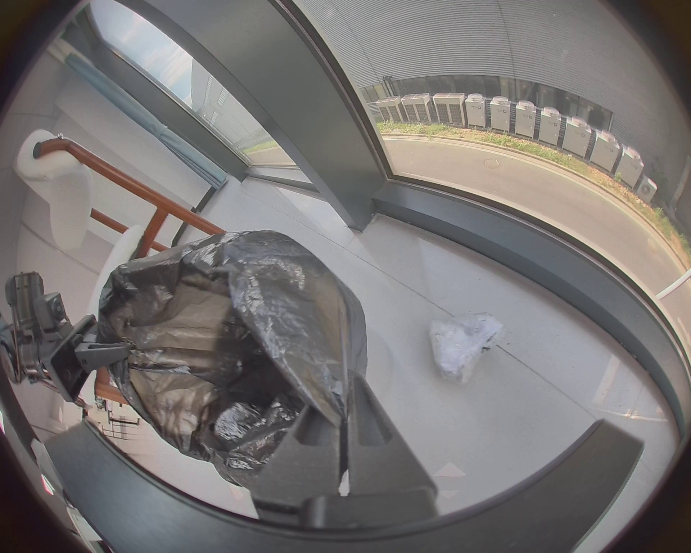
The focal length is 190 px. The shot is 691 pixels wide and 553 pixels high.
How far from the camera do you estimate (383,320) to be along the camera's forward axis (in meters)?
0.371

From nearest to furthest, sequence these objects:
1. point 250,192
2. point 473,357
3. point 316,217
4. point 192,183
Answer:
point 473,357 < point 316,217 < point 250,192 < point 192,183

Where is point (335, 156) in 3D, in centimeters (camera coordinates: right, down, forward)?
(-1.6, -23.3, 32.8)

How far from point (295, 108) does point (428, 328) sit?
1.465ft

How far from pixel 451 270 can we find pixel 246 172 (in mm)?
1587

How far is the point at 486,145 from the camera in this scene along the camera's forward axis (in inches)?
8.22

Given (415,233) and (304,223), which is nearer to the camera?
(415,233)

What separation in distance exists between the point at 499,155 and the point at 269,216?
2.766 ft

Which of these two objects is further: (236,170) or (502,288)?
(236,170)

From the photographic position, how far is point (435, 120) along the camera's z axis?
9.19 inches

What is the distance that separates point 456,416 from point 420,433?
0.229ft

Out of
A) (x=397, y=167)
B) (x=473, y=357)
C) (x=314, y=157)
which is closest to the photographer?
(x=473, y=357)

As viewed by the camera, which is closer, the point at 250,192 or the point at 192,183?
the point at 250,192

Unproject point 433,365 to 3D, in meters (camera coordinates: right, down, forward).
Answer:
(0.158, 0.159, 0.291)

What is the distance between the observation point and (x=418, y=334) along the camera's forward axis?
326mm

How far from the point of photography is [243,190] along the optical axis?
124.7cm

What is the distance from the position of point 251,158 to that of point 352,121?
116.3cm

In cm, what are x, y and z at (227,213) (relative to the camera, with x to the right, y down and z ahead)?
(-87.5, -46.6, 122.2)

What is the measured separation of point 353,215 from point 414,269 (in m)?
0.191

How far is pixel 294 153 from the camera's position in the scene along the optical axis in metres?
0.301

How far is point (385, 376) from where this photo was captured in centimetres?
32.3

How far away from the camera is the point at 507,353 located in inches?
9.27

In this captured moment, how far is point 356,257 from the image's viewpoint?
0.467 meters
